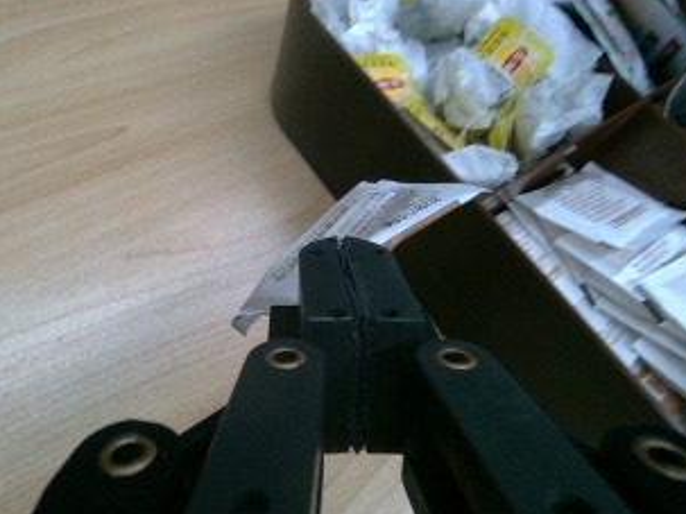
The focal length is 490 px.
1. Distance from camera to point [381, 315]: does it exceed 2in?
Yes
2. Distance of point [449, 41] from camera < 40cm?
Yes
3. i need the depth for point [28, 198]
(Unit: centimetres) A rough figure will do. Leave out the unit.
18
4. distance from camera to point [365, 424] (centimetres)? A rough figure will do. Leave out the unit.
8
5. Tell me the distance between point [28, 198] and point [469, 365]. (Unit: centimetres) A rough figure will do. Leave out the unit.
18
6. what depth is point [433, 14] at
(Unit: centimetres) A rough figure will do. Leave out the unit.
22
